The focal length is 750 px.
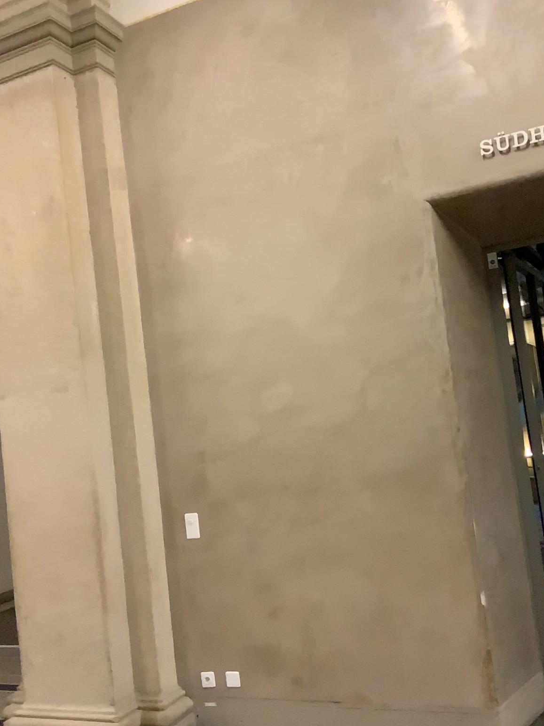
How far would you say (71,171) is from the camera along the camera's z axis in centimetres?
449

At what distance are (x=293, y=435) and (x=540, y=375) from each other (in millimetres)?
1516

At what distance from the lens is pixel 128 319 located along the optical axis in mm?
4519

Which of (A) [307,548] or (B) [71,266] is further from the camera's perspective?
(B) [71,266]

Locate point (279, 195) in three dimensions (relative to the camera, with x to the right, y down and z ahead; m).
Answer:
(0.04, -0.94, 4.19)

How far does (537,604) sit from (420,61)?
9.92 ft

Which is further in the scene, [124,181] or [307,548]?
[124,181]

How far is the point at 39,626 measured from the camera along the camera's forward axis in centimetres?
436

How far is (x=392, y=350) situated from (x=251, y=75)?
179 centimetres

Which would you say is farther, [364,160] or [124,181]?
[124,181]

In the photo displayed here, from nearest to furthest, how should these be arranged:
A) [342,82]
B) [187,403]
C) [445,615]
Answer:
[445,615] → [342,82] → [187,403]

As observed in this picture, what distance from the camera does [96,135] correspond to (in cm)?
455

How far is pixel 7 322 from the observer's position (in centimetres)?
444

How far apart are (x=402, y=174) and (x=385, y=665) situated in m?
2.54

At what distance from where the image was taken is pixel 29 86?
14.8 ft

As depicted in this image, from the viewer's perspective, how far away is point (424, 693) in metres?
3.77

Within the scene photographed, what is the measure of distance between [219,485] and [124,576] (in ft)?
2.43

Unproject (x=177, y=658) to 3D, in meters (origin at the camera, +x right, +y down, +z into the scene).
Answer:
(-0.54, 1.70, 4.34)

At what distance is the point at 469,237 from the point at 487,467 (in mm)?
1250

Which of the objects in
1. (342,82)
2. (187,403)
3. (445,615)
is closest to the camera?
(445,615)

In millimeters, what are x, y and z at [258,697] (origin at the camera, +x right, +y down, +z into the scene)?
(-75, 1848, 4166)

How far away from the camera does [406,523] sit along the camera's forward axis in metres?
3.84

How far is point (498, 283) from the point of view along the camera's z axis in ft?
14.1
